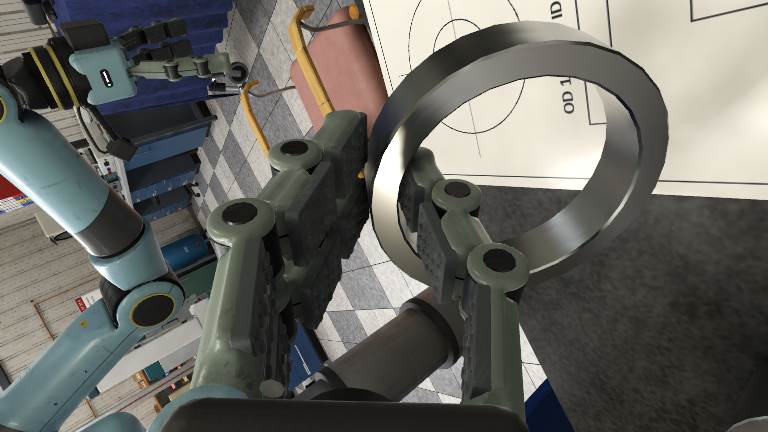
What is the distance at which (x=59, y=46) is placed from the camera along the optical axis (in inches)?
16.07

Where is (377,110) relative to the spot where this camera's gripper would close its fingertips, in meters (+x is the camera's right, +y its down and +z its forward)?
(-0.016, -0.274, 0.982)

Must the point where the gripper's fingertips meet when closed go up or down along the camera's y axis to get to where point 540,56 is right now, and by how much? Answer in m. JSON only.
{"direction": "up", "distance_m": 0.031}

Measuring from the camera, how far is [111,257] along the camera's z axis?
1.735 feet

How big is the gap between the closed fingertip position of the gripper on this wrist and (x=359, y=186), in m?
0.008

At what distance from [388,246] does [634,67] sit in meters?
0.095

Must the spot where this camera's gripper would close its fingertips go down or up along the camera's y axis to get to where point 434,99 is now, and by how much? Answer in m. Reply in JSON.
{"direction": "up", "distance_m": 0.020}

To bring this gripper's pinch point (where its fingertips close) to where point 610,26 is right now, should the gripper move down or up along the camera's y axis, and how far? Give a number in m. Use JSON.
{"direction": "up", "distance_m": 0.095}

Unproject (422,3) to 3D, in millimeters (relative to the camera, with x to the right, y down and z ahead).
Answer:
(31, -169, 331)

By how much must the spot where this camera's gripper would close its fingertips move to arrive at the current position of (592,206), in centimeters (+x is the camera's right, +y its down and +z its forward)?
(8.5, 0.9, 2.2)

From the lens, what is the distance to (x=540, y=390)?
3.551 ft

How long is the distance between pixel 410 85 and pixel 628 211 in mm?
96

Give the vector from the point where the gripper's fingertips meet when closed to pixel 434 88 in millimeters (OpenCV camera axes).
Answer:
(16, -23, -28)

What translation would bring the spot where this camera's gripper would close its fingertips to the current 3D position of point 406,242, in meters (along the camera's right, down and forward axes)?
(0.010, 0.023, 0.007)

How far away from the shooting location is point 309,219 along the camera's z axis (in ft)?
0.334

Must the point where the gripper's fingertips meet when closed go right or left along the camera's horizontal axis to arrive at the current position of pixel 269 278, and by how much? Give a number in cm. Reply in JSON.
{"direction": "left", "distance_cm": 2.3}

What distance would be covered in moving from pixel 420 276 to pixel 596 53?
96 mm

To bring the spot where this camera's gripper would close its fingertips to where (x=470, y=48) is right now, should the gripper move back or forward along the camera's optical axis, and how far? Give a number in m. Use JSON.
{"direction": "back", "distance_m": 0.025}

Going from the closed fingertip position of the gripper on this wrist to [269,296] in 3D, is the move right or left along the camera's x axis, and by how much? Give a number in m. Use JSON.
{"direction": "left", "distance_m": 0.023}

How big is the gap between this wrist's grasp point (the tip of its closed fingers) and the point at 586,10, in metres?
0.187
